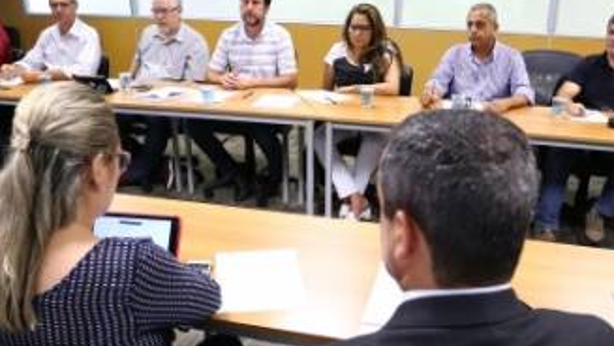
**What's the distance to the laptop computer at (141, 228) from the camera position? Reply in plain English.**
The picture puts the laptop computer at (141, 228) at a depth of 1.69 meters.

